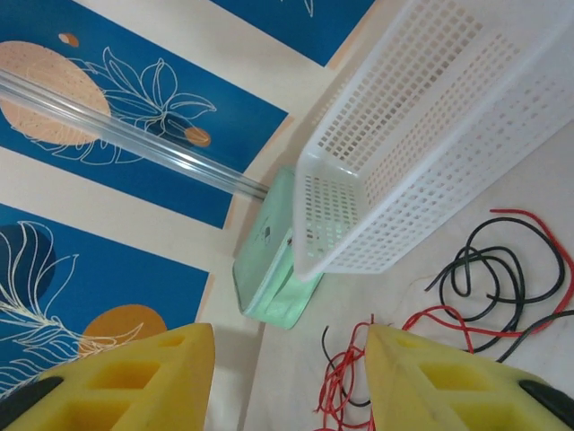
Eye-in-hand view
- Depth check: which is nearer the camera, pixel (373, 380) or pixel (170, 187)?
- pixel (373, 380)
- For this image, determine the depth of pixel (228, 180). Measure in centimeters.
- 86.9 centimeters
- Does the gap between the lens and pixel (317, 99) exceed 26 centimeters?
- yes
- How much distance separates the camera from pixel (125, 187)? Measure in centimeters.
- 76.4 centimeters
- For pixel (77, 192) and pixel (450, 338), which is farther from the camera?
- pixel (77, 192)
